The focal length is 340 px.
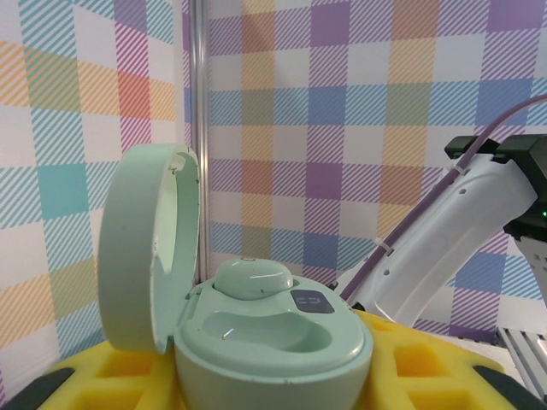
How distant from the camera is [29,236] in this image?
0.519 m

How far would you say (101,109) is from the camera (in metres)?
0.623

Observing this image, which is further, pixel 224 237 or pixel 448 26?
pixel 224 237

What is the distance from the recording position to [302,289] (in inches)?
3.28

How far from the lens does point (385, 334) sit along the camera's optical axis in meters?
0.073

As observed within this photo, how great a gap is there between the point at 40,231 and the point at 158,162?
58.9 centimetres

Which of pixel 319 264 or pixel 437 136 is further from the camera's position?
pixel 319 264

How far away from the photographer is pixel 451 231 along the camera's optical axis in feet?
0.881

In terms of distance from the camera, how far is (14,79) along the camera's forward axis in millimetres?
481

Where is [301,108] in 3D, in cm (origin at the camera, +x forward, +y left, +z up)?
(80.6, -7.8, 23.6)

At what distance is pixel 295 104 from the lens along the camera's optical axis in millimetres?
809

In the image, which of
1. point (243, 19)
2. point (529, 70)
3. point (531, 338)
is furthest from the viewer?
point (243, 19)

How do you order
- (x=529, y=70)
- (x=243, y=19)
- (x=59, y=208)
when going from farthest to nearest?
(x=243, y=19)
(x=529, y=70)
(x=59, y=208)

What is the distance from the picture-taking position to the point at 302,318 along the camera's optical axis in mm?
68

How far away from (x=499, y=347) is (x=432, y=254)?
1.795 ft

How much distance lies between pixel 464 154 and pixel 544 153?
61 mm

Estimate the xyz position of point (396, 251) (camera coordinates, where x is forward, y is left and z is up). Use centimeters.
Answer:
(28.3, -10.8, -3.8)

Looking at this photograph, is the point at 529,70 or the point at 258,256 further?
the point at 258,256

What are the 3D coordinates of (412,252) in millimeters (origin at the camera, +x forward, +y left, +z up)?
(270, -116, -37)

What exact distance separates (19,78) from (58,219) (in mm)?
224

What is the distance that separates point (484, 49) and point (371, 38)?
0.725ft

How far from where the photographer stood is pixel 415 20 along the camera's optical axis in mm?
689

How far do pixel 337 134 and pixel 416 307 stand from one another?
1.872ft
